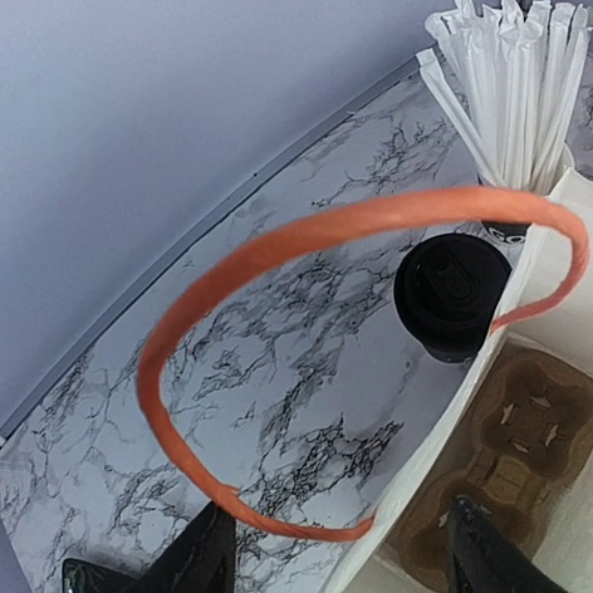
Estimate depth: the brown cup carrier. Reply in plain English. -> It's about 33.3 centimeters away.
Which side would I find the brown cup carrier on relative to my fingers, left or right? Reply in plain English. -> My answer: right.
